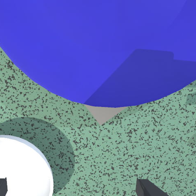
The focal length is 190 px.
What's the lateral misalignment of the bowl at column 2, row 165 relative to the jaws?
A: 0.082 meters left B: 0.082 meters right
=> A: 0.082 meters left
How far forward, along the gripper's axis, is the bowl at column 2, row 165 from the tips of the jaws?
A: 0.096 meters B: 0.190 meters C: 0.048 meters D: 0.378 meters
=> A: 0.096 meters
